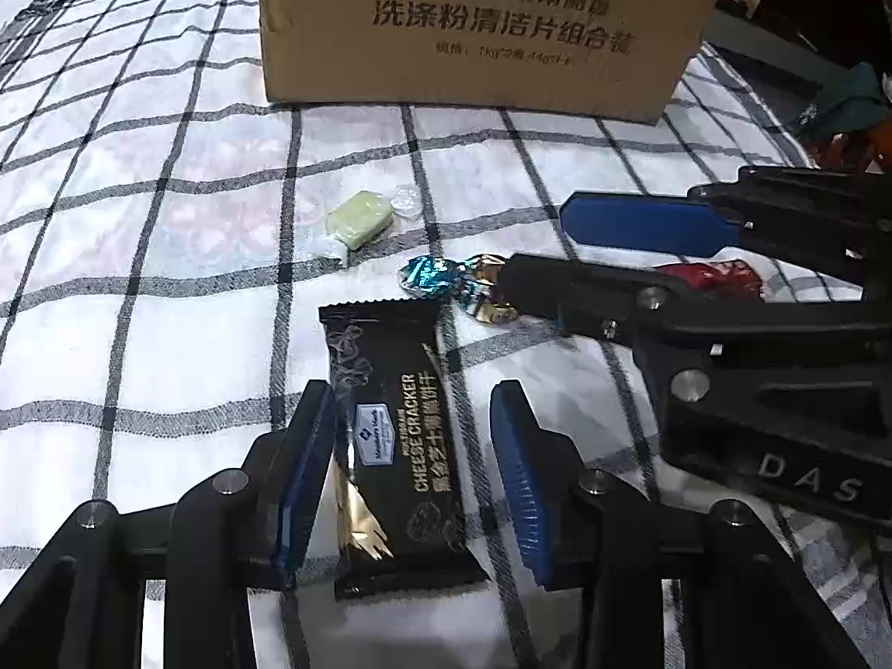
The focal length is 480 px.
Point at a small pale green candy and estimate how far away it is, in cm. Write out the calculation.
Position in the image: (363, 215)
Endpoints: (333, 237), (387, 199)
Size in the image = sqrt((387 - 333)^2 + (237 - 199)^2) = 66 px
Physical size ≈ 2.6 cm
Depth = focal length * physical size / size in the image = 480 * 2.6 / 66 = 18.9 cm
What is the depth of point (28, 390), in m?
0.13
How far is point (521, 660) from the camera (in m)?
0.10
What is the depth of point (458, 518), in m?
0.12
